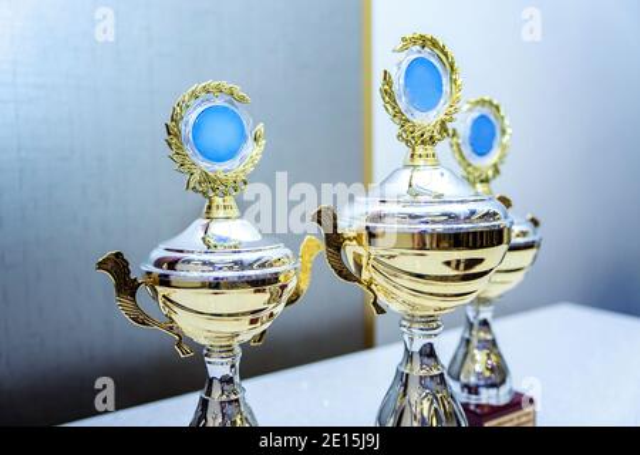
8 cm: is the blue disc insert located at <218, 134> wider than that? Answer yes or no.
no
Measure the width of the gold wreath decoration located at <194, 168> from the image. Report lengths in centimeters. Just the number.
6
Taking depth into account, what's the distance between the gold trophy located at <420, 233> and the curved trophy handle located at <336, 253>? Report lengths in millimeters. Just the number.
66
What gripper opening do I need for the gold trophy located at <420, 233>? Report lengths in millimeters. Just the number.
117
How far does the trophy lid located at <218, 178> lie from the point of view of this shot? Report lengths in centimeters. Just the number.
57
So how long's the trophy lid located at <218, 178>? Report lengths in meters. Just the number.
0.12
